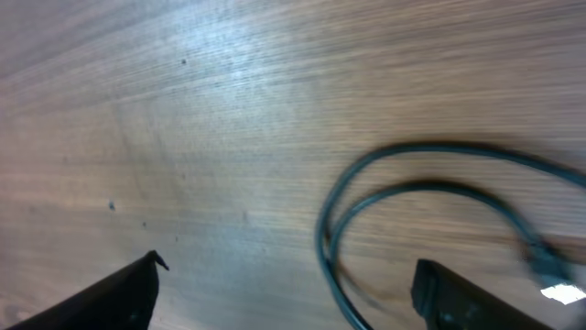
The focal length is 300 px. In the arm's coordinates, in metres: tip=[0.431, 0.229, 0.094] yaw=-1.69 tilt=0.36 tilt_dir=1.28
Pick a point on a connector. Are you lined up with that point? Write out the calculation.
Connector: at (548, 269)
Where the gripper would land: (346, 168)
Error right in the picture ≈ 0.112 m
Error up in the picture ≈ -0.040 m
Picture right, in the arm's axes = (cos(yaw), sin(yaw)) = (cos(-1.69), sin(-1.69)) = (-0.119, -0.993)
Picture up, in the arm's axes = (-sin(yaw), cos(yaw)) = (0.993, -0.119)
Move = error right × picture right + error up × picture up = 0.112 × (-0.119, -0.993) + (-0.040) × (0.993, -0.119) = (-0.053, -0.106) m
Goal = tip + move = (0.431, 0.229) + (-0.053, -0.106) = (0.378, 0.123) m
Distance to move = √((-0.053)² + (-0.106)²) = 0.119 m
Lined up (within 0.02 m)? 0.119 ≥ 0.02, so no
